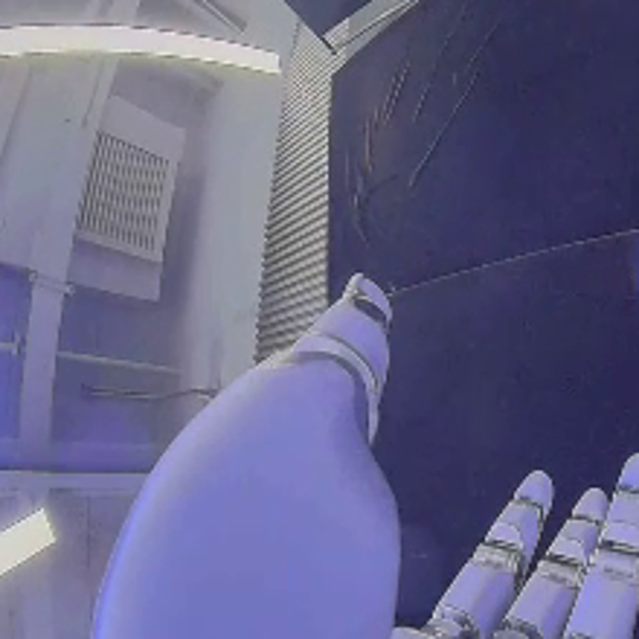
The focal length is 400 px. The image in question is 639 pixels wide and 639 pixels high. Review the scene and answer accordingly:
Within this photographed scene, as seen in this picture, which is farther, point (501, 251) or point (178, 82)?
point (178, 82)

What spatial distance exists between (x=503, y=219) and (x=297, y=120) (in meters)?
1.120

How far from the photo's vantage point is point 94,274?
6.337ft

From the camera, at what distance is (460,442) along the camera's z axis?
2.488 feet

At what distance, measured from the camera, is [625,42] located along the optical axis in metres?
0.564

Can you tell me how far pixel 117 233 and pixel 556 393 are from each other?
81.93 inches

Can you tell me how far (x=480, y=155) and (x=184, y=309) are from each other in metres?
1.735

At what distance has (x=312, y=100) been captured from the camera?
1.563 metres

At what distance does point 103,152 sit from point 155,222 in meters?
0.412

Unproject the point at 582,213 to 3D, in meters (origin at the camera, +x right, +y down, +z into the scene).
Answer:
(0.469, -0.177, 0.619)

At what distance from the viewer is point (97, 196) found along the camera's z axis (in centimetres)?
192.2

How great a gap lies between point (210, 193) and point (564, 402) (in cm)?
203.4

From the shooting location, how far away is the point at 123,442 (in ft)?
6.450

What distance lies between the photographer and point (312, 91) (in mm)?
1574

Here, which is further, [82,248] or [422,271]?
[82,248]

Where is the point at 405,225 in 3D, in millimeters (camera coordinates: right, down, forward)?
(211, -196, 991)

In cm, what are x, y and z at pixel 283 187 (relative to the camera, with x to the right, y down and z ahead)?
(-15.8, -43.9, 165.0)

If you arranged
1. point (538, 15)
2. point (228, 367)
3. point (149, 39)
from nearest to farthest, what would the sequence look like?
point (538, 15)
point (149, 39)
point (228, 367)

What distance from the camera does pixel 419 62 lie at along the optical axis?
3.438ft

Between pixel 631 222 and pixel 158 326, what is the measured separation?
84.86 inches

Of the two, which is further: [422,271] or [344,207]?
[344,207]

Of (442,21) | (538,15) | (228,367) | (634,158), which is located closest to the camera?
(634,158)

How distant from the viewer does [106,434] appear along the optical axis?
1919 millimetres
